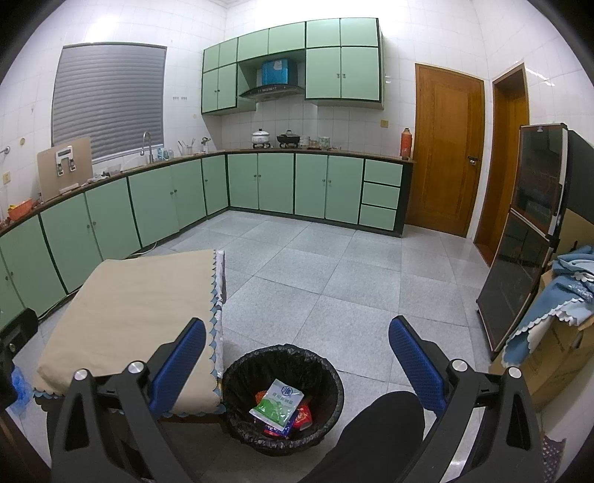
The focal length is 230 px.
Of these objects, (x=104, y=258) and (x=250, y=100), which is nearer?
(x=104, y=258)

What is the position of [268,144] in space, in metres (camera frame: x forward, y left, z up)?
(2.638, 0.360, 1.375)

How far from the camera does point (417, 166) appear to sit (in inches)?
90.45

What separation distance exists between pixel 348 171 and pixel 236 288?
1551 millimetres

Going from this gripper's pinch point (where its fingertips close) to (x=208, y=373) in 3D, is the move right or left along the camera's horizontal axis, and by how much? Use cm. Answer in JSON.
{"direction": "left", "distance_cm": 17.0}

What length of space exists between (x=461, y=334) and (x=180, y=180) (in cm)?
271.5

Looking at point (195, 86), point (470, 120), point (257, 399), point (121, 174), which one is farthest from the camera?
point (195, 86)

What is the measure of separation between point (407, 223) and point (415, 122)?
4.203ft

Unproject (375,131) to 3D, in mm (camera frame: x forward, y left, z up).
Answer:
(2310, -928, 1442)

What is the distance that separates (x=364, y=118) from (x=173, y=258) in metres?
2.559

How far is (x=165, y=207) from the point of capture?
6.430ft

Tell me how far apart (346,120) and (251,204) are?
158.6cm

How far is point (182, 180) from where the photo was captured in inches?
82.14

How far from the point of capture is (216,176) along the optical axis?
256.5cm

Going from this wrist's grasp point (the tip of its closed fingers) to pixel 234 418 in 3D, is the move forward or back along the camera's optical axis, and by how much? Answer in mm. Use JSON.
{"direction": "forward", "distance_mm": 328}

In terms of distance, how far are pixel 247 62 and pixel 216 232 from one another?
2.221m

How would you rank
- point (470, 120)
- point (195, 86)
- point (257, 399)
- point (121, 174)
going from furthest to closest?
point (195, 86)
point (470, 120)
point (121, 174)
point (257, 399)

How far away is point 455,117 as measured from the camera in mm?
1818

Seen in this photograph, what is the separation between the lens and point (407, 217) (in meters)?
2.612

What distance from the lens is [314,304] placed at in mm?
1341

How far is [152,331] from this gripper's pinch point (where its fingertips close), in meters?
0.495

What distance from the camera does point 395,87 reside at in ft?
6.422

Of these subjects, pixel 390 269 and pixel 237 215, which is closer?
pixel 390 269

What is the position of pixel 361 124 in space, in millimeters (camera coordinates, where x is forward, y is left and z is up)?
(2339, -765, 1541)

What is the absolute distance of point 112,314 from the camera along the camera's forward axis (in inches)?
18.37

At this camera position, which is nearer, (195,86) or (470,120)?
(470,120)

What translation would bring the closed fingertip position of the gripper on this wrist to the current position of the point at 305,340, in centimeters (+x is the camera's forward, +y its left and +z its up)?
(96.6, -4.1, -40.2)
